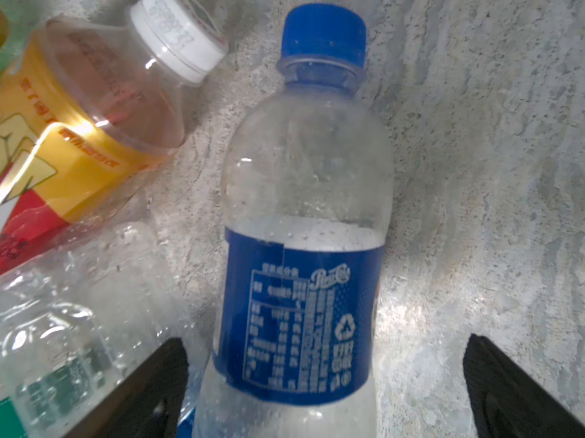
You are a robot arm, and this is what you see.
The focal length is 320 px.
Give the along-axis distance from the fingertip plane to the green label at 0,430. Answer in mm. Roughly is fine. 15 millimetres
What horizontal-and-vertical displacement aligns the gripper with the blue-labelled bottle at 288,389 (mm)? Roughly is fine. Left: 9 millimetres; down: 3 millimetres
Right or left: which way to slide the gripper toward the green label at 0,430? Left
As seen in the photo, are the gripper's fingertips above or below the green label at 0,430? Above
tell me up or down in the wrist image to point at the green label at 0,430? Down
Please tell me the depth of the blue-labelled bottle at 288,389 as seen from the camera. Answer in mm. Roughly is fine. 89 millimetres
